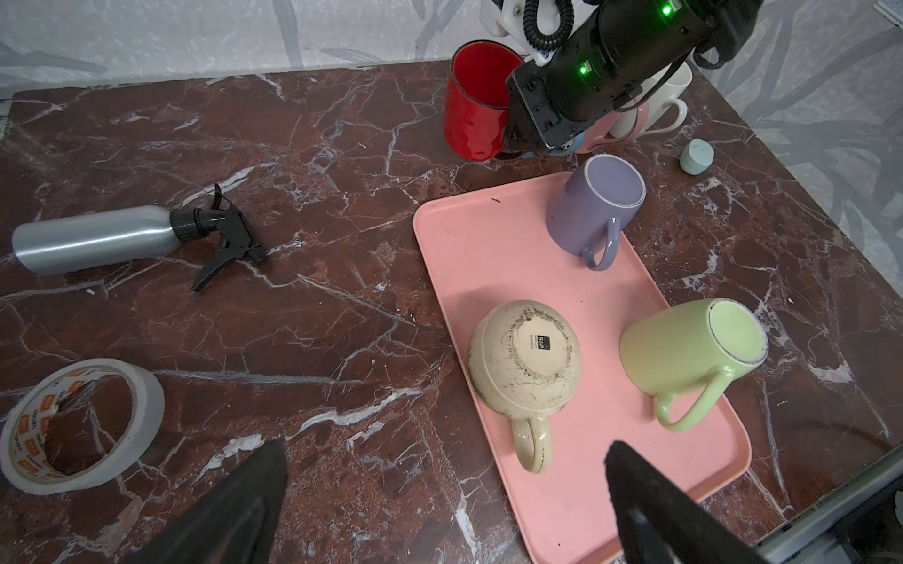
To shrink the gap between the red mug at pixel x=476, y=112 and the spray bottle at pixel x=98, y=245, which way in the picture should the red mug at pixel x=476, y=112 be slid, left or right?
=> left
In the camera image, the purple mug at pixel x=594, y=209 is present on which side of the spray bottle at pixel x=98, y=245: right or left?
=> right
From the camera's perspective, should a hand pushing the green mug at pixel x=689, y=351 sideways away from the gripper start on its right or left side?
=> left
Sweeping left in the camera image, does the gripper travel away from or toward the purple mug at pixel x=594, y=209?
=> away from
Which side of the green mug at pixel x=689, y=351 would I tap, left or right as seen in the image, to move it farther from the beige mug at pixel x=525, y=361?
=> left
